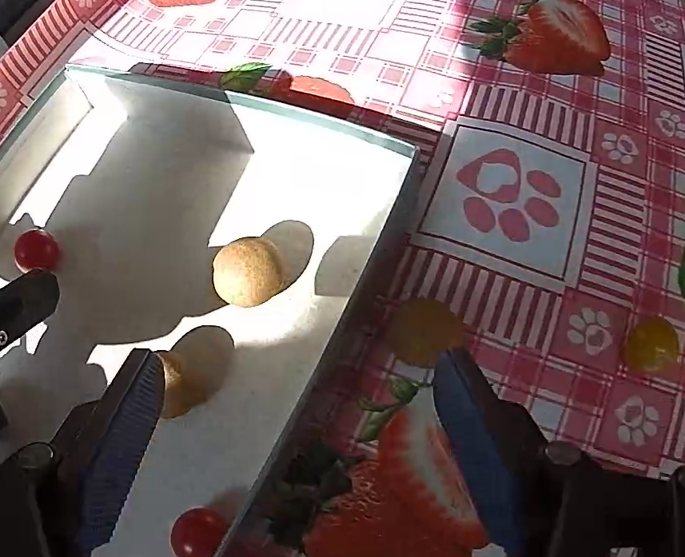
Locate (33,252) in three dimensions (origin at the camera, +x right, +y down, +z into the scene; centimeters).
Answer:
(-14.2, -0.9, 19.5)

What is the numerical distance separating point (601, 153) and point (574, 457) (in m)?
0.172

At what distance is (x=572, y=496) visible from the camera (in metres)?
0.068

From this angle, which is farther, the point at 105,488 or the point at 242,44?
the point at 242,44

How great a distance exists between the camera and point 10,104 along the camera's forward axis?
23.6cm

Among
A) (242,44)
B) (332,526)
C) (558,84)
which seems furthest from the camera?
(242,44)

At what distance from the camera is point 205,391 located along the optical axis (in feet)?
0.585

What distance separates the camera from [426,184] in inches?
8.20

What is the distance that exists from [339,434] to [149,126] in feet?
0.601

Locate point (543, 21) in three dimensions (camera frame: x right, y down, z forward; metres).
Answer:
(0.120, -0.144, 0.239)

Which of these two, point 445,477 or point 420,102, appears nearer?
point 445,477

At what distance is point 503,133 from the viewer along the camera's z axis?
0.211m

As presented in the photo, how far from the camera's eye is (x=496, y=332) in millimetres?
177

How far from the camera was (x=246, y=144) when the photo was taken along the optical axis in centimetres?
21.9

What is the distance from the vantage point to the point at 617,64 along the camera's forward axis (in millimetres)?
222

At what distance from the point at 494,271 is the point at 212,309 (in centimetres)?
11.3

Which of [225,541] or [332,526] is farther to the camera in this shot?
[332,526]

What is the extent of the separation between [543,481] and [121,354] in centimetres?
16.8

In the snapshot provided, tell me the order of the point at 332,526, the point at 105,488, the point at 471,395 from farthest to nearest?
1. the point at 332,526
2. the point at 471,395
3. the point at 105,488

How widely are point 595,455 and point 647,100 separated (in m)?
0.177

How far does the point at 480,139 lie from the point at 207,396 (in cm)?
16.1

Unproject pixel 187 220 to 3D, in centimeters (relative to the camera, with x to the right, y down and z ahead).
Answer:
(-6.9, -2.5, 21.1)

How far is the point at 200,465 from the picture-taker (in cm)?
16.7
